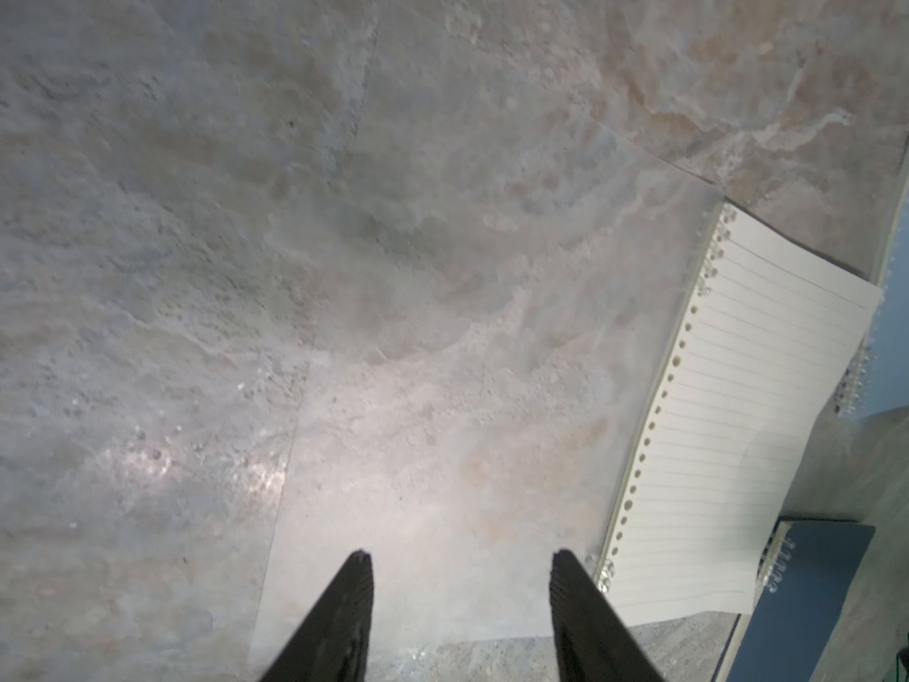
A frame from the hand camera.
> Holding the gripper still, which way must the cream notebook be shifted, left or right as the camera sees it, to end up at the gripper?
left
> Reading the photo left to right like a line of English text, do you come to the cream notebook before or after the photo's centre?
after
